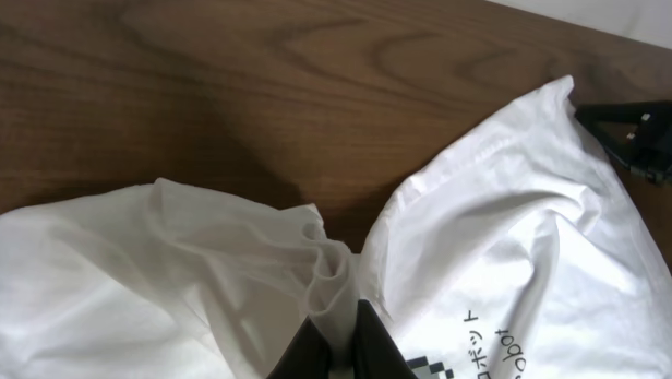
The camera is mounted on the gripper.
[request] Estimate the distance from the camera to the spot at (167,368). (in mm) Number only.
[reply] 190
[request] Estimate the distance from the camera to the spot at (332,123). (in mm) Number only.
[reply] 280
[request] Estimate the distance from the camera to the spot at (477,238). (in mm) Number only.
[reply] 297
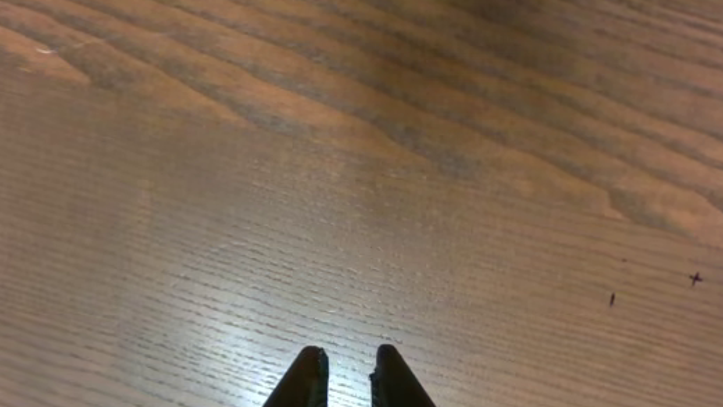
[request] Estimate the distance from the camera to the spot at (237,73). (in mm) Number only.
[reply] 201
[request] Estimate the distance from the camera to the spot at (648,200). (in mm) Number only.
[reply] 207
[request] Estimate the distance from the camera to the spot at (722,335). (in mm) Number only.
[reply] 211
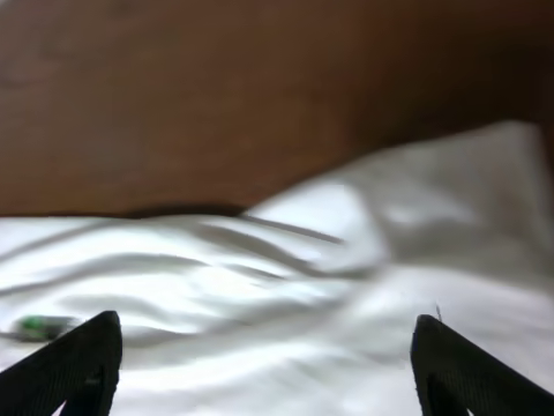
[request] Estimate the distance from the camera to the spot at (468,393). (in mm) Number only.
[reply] 71
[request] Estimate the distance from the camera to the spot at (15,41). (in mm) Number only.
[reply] 400
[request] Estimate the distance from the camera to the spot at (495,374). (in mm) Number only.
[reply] 66
